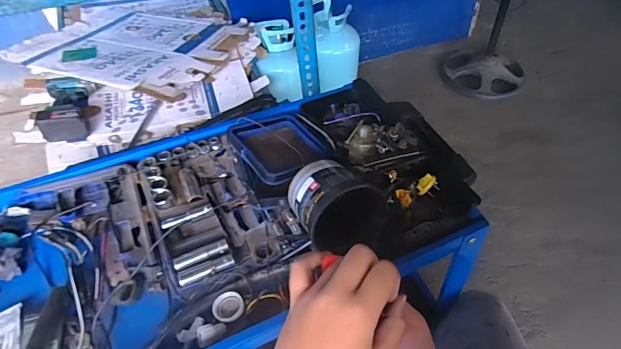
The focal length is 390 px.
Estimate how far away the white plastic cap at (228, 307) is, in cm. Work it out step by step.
Edges: (211, 307), (245, 307)
Real size ≈ 3.9 cm
Size in pixels = 245 − 211 = 34 px
Depth = focal length × real size ÷ size in pixels = 390 × 3.9 ÷ 34 = 44.7 cm
